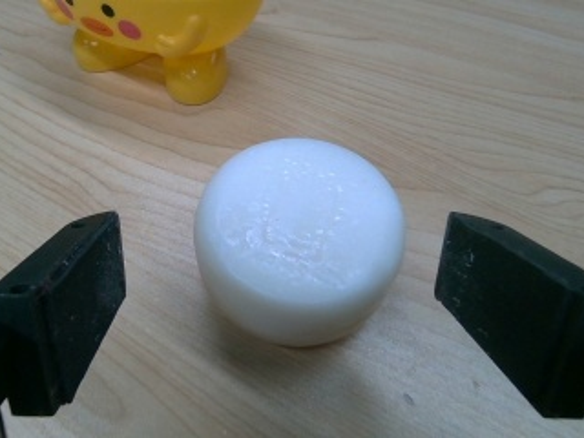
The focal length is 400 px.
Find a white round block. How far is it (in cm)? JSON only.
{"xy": [300, 239], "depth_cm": 11.3}
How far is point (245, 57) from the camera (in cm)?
22.1
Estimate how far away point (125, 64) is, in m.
0.215
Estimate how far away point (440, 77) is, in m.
0.211
